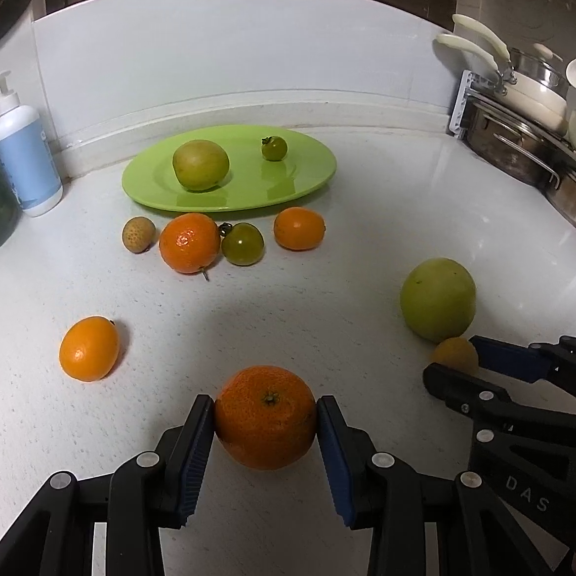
- Which one is closer up, the orange or the bench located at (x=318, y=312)?
[a] the orange
[b] the bench
- a
- I need the width of the orange.
[a] 20 mm
[b] 68 mm
[c] 37 mm
[d] 11 mm
- c
- I'm wondering how far the orange located at (x=266, y=417) is from the bench.
[a] 154 mm
[b] 99 mm
- b
